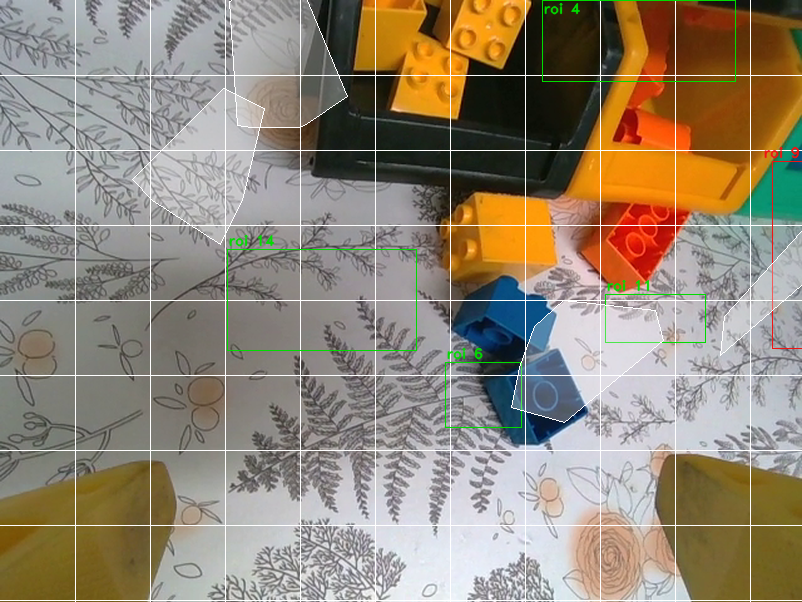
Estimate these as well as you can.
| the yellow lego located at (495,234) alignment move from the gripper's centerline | right by 0.036 meters and up by 0.006 meters |
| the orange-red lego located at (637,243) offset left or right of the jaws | right by 0.119 meters |
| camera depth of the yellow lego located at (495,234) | 0.209 meters |
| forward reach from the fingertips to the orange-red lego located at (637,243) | 0.174 meters |
